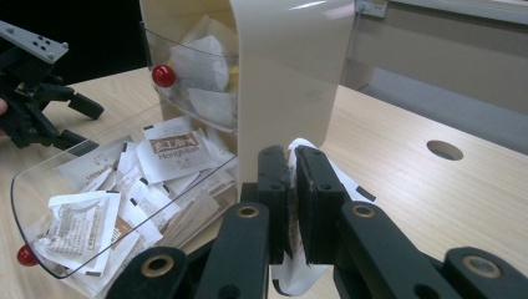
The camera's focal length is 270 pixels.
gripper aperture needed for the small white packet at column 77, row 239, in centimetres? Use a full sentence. To grasp the small white packet at column 77, row 239, the gripper must open about 4.3cm.
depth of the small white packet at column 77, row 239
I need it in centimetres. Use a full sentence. The small white packet at column 77, row 239 lies at roughly 18.9cm from the camera.
